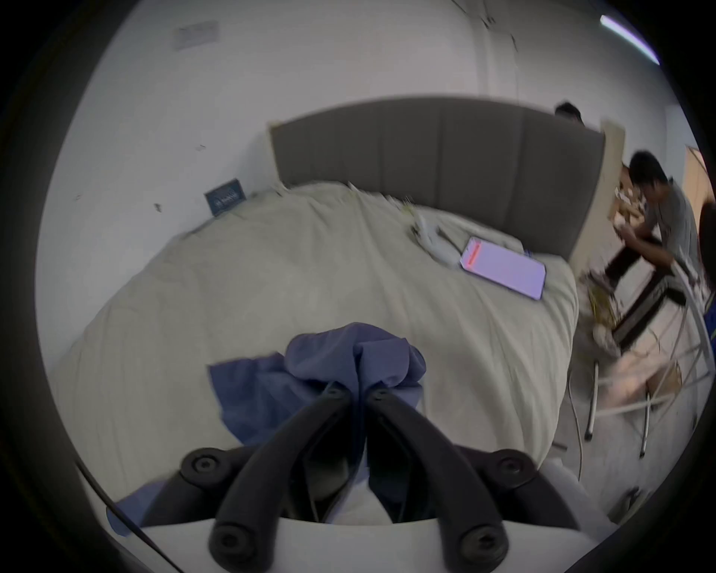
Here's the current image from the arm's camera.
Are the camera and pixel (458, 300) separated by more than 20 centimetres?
Yes.
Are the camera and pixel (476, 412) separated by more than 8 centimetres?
Yes.
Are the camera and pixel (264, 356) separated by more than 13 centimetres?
Yes.
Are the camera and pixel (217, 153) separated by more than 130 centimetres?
No.
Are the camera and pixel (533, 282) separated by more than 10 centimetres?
Yes.
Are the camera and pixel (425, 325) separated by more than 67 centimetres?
No.
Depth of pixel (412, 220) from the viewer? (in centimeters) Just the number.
44.1
